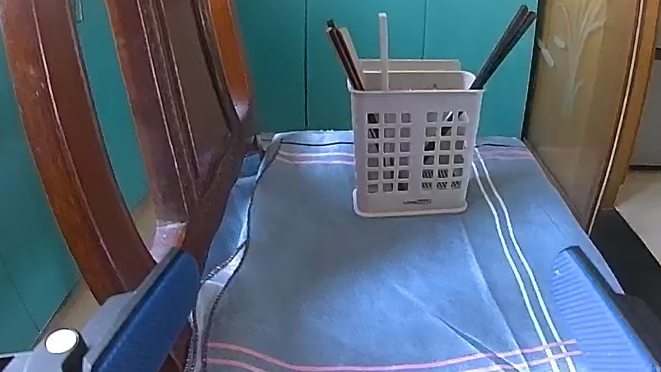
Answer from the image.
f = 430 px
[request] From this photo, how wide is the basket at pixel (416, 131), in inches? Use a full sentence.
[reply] In reality, the basket at pixel (416, 131) is 5.2 in wide.
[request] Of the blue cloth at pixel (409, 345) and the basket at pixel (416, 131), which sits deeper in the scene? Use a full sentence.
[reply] Depth comparison of the blue cloth at pixel (409, 345) and the basket at pixel (416, 131): the farther is the basket.
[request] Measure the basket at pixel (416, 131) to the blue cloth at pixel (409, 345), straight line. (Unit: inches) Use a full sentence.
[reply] Measured in 3D, the distance from the basket at pixel (416, 131) to the blue cloth at pixel (409, 345) is 8.7 in.
